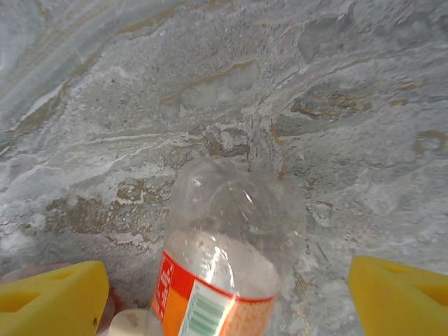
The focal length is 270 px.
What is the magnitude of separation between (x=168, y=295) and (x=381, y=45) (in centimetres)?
16.1

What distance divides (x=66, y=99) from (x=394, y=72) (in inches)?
8.61

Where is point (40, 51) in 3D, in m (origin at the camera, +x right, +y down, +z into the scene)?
(-0.148, -0.094, 0.217)

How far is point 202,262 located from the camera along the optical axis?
10.9 cm

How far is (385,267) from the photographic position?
80 mm

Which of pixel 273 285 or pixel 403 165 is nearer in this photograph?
pixel 273 285

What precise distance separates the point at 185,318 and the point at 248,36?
0.502ft

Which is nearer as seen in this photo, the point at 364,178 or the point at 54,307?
the point at 54,307

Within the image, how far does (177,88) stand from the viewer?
17.7cm

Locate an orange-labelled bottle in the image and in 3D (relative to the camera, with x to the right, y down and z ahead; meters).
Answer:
[231,255], at (0.003, 0.035, 0.109)

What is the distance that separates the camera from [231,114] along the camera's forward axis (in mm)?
165

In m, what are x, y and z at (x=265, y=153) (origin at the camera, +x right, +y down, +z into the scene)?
(0.024, -0.009, 0.159)

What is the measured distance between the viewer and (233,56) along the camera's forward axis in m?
0.166

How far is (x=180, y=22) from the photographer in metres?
0.178

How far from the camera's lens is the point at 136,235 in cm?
18.5

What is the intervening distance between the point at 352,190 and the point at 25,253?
0.809ft

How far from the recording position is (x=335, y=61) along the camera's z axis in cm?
14.7

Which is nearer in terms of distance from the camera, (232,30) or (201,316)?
(201,316)
